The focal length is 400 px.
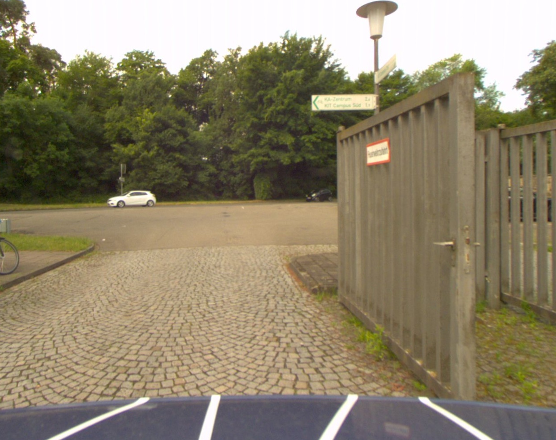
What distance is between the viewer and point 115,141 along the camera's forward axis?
4351 centimetres

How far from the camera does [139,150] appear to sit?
1612 inches

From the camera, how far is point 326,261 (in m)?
8.71

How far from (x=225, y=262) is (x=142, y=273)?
195cm

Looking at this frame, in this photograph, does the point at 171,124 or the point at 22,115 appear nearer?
the point at 22,115

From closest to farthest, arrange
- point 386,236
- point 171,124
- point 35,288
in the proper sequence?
point 386,236, point 35,288, point 171,124

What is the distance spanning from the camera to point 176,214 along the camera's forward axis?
24332 mm

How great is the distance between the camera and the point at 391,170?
11.7 feet

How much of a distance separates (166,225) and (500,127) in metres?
67.8

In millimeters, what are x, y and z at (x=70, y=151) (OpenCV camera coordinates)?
(-20887, -6807, 37540)

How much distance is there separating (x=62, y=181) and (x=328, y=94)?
32.0 metres

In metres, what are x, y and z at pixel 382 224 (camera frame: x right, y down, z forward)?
(0.89, 0.03, 3.78)

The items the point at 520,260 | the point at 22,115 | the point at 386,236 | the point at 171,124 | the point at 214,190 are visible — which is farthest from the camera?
the point at 214,190

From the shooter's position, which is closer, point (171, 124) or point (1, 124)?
point (1, 124)

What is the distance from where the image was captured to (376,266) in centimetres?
405

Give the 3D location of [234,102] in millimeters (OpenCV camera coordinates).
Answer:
(-5925, -15238, 51399)

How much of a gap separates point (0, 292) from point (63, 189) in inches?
1665

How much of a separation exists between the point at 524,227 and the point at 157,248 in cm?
907

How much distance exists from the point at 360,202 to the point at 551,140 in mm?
2067

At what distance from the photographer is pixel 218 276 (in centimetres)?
792

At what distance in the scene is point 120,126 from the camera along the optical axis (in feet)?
137

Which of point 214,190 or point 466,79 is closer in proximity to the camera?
point 214,190

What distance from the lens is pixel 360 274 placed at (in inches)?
180
